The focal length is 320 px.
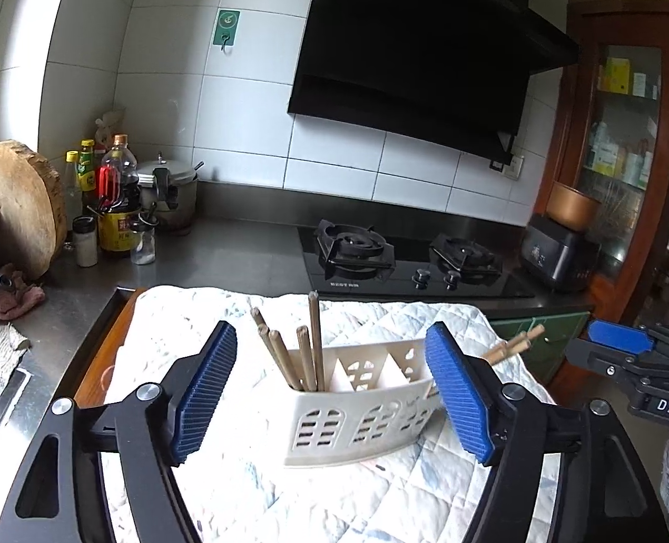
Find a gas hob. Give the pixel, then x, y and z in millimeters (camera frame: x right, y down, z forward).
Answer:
(406, 260), at (239, -36, 1055)

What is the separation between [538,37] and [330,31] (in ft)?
2.352

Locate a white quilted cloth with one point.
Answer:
(328,506)

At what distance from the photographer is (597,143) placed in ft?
3.372

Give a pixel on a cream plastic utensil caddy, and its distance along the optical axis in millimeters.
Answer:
[354, 408], 293 millimeters

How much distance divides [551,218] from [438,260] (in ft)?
1.670

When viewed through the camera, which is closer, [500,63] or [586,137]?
[500,63]

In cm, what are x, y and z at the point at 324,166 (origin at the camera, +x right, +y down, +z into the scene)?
(-3.6, -37.2, 110.7)

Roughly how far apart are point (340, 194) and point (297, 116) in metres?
0.326

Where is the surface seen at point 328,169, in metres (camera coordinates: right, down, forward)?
(-0.021, -0.363, 1.116)

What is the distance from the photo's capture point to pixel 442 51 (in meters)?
0.888

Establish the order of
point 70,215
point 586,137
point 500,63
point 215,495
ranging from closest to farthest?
point 215,495 < point 70,215 < point 500,63 < point 586,137

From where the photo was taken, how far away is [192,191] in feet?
2.936

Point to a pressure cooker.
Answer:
[169, 188]

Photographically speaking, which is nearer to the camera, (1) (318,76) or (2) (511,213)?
(1) (318,76)

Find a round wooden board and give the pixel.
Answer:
(20, 202)

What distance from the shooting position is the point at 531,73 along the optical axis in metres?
0.963

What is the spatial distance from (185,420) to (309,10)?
43.00 inches

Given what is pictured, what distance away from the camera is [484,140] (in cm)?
110.6

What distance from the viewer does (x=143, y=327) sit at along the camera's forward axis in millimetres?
480

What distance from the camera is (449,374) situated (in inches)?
4.03

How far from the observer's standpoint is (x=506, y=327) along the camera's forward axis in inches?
34.97
